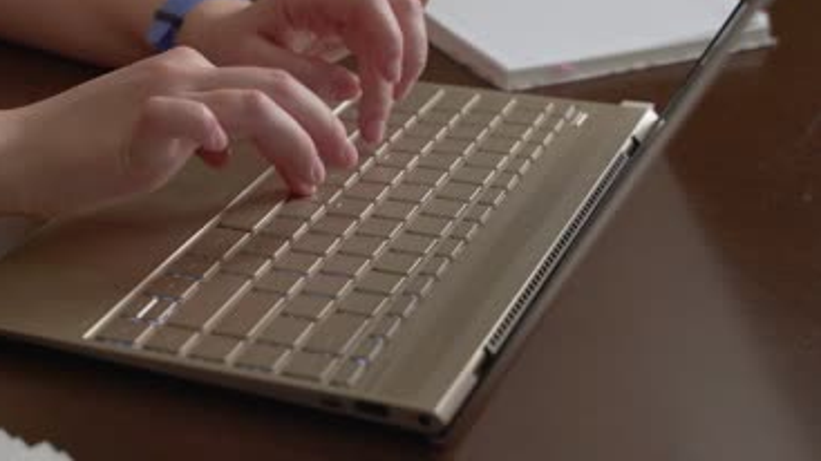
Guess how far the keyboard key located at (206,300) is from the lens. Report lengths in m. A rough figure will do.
About 0.85 meters.
